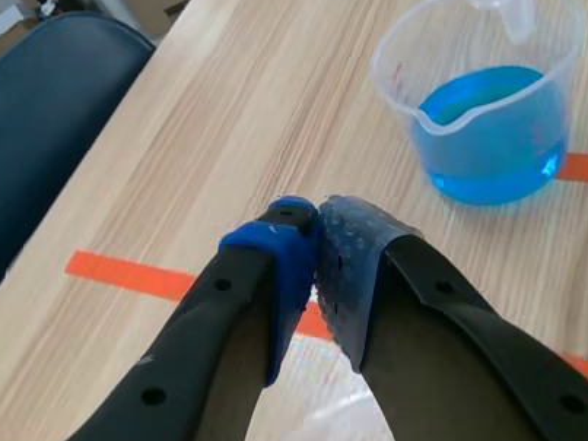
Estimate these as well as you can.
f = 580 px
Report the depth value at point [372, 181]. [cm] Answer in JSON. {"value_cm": 35.6}
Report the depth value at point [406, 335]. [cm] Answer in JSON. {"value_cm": 9.6}
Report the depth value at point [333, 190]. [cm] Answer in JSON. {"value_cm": 36.4}
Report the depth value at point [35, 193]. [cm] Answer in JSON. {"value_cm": 53.6}
